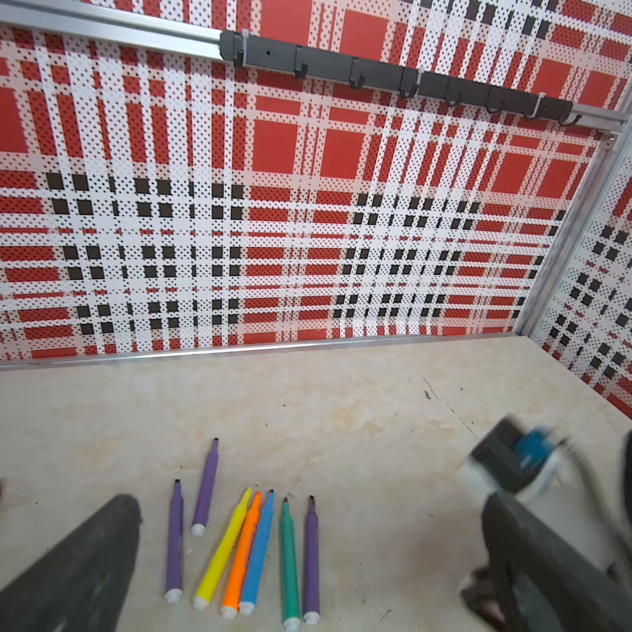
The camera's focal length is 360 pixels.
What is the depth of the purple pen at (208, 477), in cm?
41.8
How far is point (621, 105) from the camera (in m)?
0.68
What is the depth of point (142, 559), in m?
0.37
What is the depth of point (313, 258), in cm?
67.7
